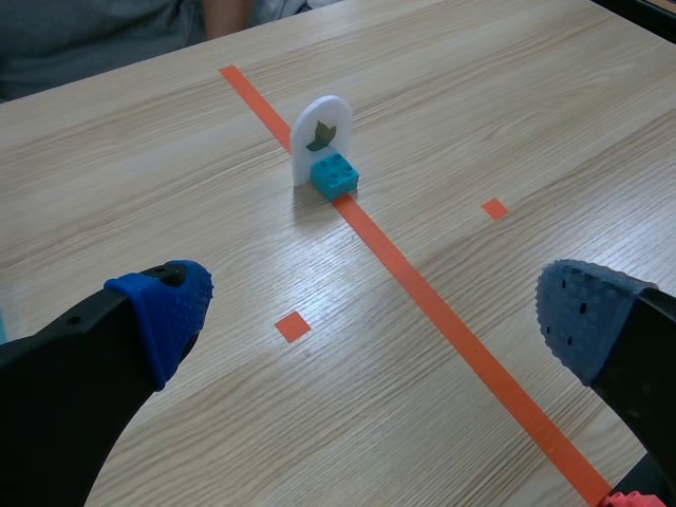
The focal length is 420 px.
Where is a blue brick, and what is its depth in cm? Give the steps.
Pixel: (334, 176)
Edges: (315, 185), (352, 167)
Size in the image = √((352 − 315)² + (185 − 167)²) = 41 px
True size ≈ 3.6 cm
Depth = focal length × true size ÷ size in the image = 420 × 3.6 ÷ 41 = 36.9 cm
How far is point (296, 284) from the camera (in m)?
0.330
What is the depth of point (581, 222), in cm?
36.7
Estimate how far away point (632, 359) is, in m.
0.080
